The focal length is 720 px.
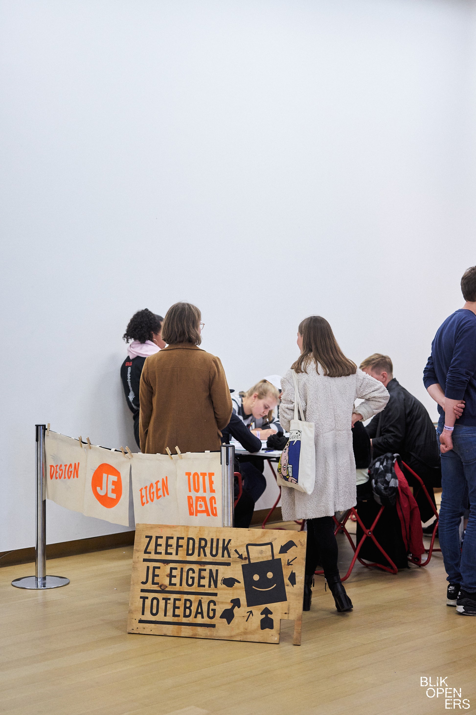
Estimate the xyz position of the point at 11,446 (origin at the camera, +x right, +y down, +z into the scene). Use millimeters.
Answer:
(-1397, 547, 4441)

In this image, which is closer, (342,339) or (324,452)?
(324,452)

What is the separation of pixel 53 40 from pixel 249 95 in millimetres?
1628

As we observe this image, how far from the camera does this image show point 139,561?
318cm

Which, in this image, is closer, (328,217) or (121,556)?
(121,556)

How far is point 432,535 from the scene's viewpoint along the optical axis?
4641 millimetres

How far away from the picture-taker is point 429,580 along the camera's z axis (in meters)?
4.04

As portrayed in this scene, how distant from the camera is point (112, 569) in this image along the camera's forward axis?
14.3 feet

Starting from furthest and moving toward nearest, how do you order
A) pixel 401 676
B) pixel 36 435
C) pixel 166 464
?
pixel 36 435 → pixel 166 464 → pixel 401 676

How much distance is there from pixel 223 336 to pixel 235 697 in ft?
10.9

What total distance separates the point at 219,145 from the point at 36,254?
1.73 metres

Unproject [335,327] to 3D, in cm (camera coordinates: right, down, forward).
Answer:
(85, -26, 629)

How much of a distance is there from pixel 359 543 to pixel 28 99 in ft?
11.1

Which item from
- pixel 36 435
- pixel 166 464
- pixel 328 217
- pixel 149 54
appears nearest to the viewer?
pixel 166 464

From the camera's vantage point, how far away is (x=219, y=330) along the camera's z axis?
550 cm

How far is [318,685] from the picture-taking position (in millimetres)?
2570

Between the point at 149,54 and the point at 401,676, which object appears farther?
the point at 149,54

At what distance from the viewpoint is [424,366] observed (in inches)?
279

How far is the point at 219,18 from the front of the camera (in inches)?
214

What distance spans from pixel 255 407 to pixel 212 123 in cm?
220

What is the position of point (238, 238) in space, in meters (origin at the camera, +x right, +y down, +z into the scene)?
(0.00, -0.92, 5.58)

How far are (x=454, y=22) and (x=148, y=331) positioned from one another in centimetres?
475

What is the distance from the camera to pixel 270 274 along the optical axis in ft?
19.0
